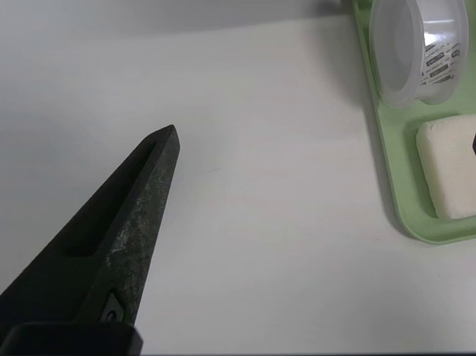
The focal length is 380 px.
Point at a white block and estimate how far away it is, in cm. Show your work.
Pixel: (459, 188)
Edges: (450, 116), (461, 217)
Apparent size = sqrt((461 - 450)^2 + (217 - 116)^2) = 102 px
True size: about 8.5 cm
Distance from the camera = focal length * true size / apparent size = 380 * 8.5 / 102 = 31.7 cm
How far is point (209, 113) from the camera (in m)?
0.339
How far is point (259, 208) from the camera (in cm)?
32.7
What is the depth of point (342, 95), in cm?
35.3
